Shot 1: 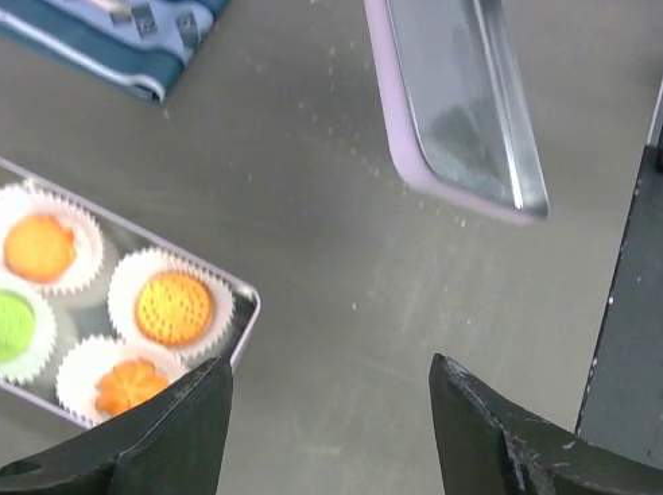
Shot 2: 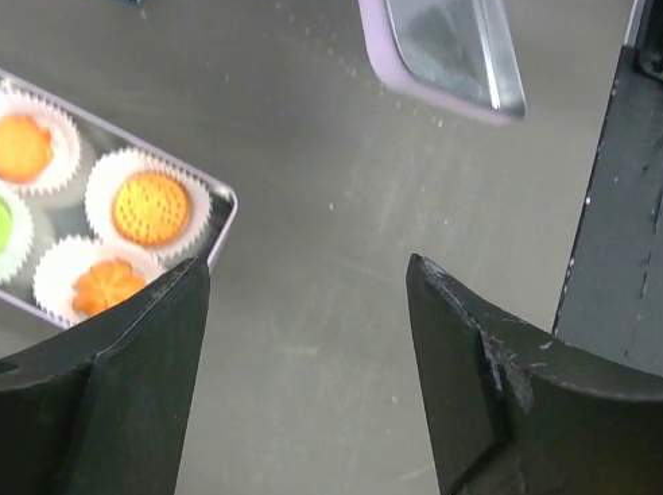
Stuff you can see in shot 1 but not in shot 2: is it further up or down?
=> Up.
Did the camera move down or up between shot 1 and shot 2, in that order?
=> Down.
